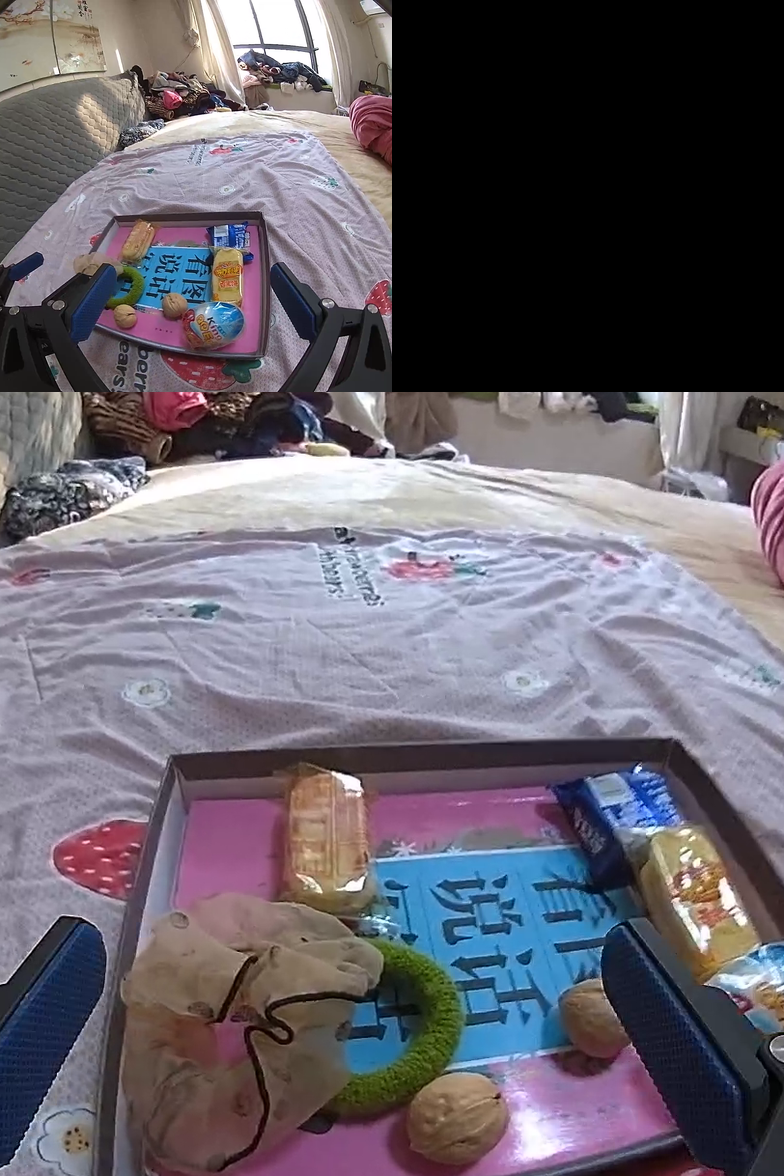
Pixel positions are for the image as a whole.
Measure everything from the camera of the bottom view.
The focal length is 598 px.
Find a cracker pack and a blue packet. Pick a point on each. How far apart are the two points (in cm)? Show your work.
Cracker pack: at (327, 844), depth ≈ 26.8 cm
Blue packet: at (621, 813), depth ≈ 28.8 cm
Offset in the image plane ≈ 15.1 cm
Depth offset = 28.8 - 26.8 = 2.0 cm
Total distance = √(offset in the image plane² + depth offset²) = √(15.1² + 2.0²) = 15.2 cm
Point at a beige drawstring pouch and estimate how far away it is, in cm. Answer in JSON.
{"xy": [233, 1036], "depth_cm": 16.7}
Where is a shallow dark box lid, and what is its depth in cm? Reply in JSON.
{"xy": [414, 754], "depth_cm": 32.9}
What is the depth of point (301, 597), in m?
0.549
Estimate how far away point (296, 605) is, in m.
0.534
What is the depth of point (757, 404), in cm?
216.1
